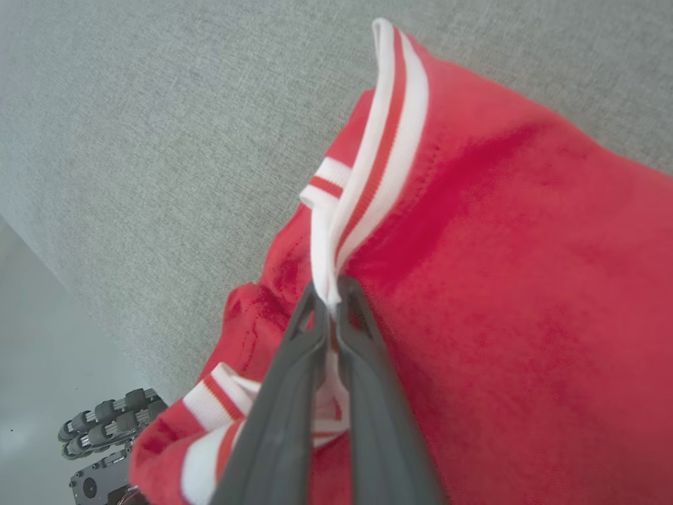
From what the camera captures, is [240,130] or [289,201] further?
[240,130]

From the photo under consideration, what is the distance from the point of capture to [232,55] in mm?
191

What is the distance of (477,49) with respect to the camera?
0.136 m

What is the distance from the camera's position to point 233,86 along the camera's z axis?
0.186 metres

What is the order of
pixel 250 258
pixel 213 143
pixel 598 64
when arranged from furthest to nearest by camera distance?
1. pixel 213 143
2. pixel 250 258
3. pixel 598 64

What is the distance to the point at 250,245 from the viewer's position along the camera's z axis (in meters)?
0.161

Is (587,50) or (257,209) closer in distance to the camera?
(587,50)

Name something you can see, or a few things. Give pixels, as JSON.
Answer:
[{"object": "red cloth", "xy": [561, 280]}]

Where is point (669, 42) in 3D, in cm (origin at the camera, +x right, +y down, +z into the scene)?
(11.0, -7.0, 11.0)

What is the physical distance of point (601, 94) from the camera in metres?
0.115

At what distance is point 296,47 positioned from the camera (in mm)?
173

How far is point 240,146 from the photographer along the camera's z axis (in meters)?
0.176

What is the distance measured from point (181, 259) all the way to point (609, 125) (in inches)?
7.20

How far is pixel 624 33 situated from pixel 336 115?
107 millimetres

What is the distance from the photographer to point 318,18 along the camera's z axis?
0.171 meters

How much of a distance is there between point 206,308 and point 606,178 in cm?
16.0

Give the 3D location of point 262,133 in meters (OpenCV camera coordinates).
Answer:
(-0.036, -0.057, 0.172)

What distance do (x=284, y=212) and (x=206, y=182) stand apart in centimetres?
5.2
